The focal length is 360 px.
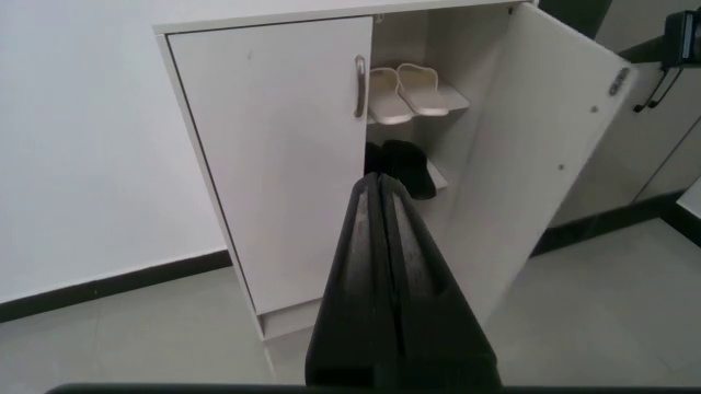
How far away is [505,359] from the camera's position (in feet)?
2.984

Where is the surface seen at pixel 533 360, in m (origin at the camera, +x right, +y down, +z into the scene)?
(0.476, 0.413, 0.921)

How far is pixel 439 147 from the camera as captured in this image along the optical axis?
84.5 centimetres

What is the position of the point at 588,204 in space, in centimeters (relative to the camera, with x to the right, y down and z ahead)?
(71.1, 1.0, 106.2)

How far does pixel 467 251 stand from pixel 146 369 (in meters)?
0.823

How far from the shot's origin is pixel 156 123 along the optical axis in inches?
27.93

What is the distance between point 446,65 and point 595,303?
0.837 m

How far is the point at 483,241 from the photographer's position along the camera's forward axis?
798mm

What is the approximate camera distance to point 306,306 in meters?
0.935

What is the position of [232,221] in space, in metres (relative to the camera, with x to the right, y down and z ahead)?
(-0.186, 0.033, 0.571)

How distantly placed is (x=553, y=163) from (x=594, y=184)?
52.4cm

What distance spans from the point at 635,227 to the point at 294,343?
49.31 inches

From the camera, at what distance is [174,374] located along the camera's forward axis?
0.849m

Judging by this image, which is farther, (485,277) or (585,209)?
(585,209)

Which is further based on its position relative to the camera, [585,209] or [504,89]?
[585,209]

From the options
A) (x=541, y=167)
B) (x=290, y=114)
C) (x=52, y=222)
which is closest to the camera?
(x=290, y=114)

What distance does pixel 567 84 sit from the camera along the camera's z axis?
20.12 inches

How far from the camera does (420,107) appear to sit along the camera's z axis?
0.629 m

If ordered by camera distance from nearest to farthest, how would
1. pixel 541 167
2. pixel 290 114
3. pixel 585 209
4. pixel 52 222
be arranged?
pixel 290 114 → pixel 541 167 → pixel 52 222 → pixel 585 209

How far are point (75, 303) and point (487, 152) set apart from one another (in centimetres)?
109.7

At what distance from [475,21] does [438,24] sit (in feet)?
0.407

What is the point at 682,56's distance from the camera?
39.4 centimetres
